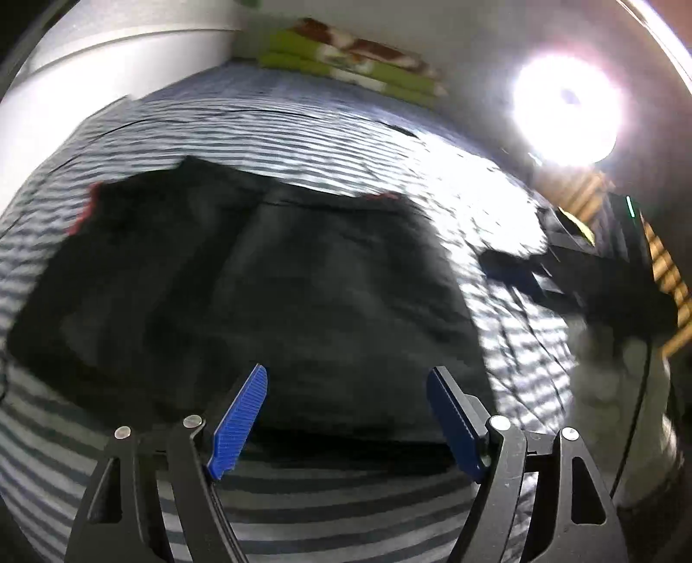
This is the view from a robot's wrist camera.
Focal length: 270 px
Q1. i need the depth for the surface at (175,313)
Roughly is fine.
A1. ~152 millimetres

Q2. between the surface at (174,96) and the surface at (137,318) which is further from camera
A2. The surface at (174,96)

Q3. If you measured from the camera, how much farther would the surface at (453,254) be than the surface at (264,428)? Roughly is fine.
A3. ~177 millimetres

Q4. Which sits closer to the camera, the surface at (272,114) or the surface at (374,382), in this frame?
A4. The surface at (374,382)

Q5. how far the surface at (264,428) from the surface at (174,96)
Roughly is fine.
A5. ~756 millimetres

